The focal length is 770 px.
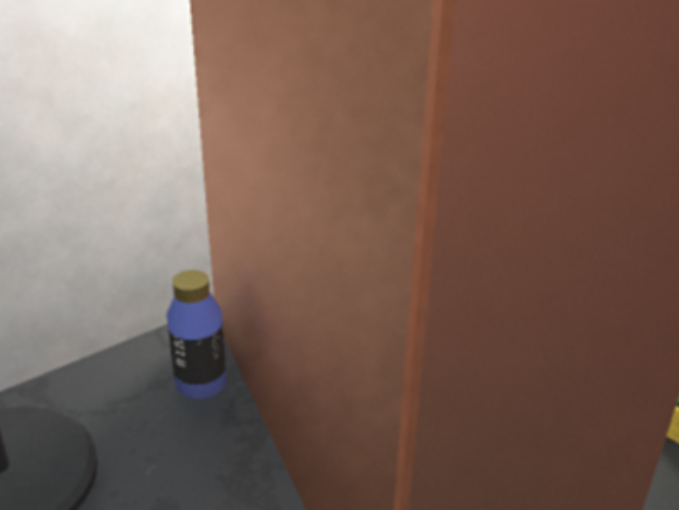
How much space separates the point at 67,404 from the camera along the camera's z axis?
0.635 metres

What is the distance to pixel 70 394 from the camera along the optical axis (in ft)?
2.121

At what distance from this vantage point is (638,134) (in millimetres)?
313

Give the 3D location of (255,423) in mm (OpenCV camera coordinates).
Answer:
(-70, 138, 624)

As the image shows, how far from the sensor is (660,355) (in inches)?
15.38

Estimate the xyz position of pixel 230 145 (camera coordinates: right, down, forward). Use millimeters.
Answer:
(-79, -79, 552)

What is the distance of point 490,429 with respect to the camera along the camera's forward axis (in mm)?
368

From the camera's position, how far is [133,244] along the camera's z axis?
1.032 metres

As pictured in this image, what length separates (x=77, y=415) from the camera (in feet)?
2.050

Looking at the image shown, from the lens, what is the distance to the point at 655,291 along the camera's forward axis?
0.365 metres

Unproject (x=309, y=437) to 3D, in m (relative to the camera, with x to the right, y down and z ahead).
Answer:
(-0.021, 0.120, 0.506)

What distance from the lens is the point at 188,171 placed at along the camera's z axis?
3.422 ft
